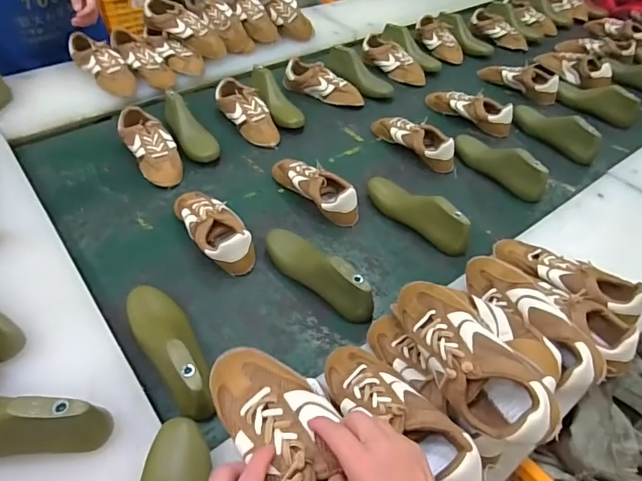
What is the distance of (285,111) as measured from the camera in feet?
3.609

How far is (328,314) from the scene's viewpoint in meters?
0.745

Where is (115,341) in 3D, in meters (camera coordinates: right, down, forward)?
(-0.303, 0.149, 0.664)

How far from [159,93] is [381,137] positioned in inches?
22.29

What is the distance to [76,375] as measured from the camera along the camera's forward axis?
613mm

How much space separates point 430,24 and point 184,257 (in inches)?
45.79

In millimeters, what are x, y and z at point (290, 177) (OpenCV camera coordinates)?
(-61, -129, 918)

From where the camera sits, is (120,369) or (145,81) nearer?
(120,369)

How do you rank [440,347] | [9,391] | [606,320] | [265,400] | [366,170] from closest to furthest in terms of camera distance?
1. [265,400]
2. [440,347]
3. [9,391]
4. [606,320]
5. [366,170]

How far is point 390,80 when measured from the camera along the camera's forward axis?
4.363 feet

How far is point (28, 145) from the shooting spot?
1029 millimetres

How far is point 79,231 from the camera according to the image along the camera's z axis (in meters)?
0.851

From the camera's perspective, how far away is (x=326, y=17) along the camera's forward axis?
148.6 cm

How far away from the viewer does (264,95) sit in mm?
1142

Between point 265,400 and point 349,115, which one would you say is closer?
point 265,400

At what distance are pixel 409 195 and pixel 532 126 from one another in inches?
19.02

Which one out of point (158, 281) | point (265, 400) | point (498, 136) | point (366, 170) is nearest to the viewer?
point (265, 400)

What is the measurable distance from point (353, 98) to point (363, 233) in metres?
0.466

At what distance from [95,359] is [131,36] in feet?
3.027

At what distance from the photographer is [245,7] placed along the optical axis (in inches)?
50.85

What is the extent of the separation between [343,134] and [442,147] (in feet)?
0.809

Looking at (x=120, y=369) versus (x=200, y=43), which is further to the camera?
(x=200, y=43)

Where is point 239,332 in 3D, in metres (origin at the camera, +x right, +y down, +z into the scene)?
(-0.130, 0.147, 0.719)
